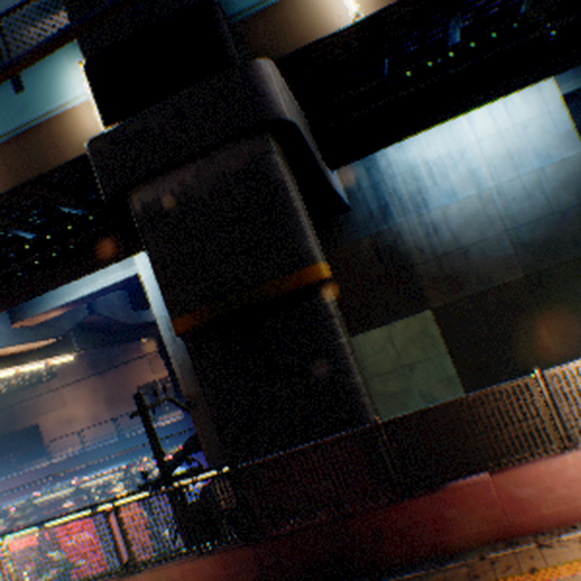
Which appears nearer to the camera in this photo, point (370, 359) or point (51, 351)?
point (370, 359)

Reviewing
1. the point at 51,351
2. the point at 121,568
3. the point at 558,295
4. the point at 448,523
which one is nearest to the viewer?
the point at 448,523

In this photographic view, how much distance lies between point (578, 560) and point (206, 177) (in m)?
8.71

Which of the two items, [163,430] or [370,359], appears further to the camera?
[163,430]

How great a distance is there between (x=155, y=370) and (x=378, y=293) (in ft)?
133

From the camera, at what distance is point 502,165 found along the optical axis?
66.8 ft

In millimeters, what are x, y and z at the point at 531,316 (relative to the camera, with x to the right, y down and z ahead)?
(7468, 778, 20347)

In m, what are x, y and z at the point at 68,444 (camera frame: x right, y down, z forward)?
(-21.84, 14.94, 59.14)

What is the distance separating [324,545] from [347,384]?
2.90 metres

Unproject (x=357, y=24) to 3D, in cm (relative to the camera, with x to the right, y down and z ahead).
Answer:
(128, -536, 1244)

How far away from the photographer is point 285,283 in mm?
11955

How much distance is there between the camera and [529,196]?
20.3 meters

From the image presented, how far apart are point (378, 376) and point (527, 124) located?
935cm

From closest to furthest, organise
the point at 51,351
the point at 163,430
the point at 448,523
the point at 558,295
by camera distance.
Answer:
the point at 448,523 → the point at 558,295 → the point at 51,351 → the point at 163,430

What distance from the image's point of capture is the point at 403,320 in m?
21.0

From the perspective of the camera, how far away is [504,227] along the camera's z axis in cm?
2041

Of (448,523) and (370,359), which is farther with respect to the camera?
(370,359)

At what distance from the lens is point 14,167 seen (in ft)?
45.2

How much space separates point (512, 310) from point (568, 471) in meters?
11.3

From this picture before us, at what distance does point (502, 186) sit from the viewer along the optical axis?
2038cm

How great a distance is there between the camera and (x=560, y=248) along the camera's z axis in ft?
66.1

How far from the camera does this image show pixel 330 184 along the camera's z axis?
15239 mm

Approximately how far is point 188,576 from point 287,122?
8.50 metres
